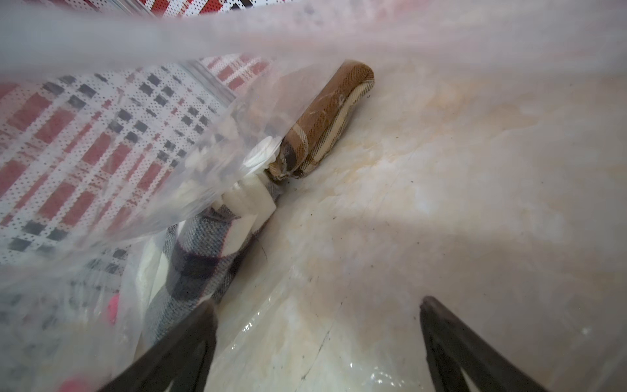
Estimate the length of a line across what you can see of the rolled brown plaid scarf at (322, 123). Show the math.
Actual size ≈ 4.9 cm
Edges: (305, 110), (339, 137)
Apparent size = √((339 − 305)² + (137 − 110)²) = 43 px
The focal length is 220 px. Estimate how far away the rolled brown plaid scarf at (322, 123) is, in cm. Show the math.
Depth = focal length × actual size / apparent size = 220 × 4.9 / 43 = 25.1 cm
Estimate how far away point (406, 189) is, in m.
0.182
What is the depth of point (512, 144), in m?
0.151
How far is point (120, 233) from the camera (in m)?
0.507
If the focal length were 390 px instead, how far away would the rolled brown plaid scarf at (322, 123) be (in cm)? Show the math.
Depth = focal length × actual size / apparent size = 390 × 4.9 / 43 = 44.4 cm
